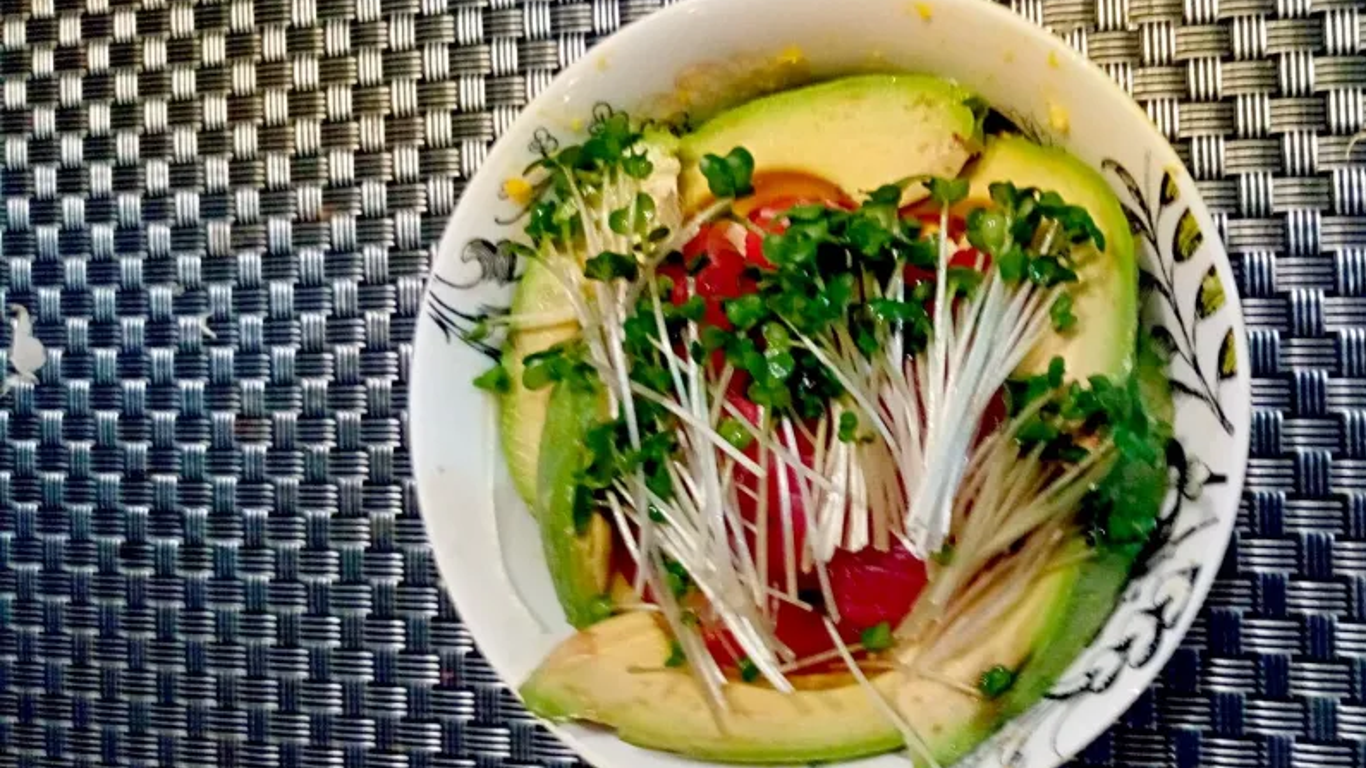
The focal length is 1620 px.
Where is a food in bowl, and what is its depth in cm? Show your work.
Location: (827, 420)
Opposite edges: (786, 760), (863, 79)
Size in the image = sqrt((863 - 786)^2 + (760 - 79)^2) = 685 px
Physical size: about 12.0 cm
Distance = focal length * physical size / size in the image = 1620 * 12.0 / 685 = 28.4 cm
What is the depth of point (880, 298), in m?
0.283
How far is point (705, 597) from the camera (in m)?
0.292
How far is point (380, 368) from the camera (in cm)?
35.4
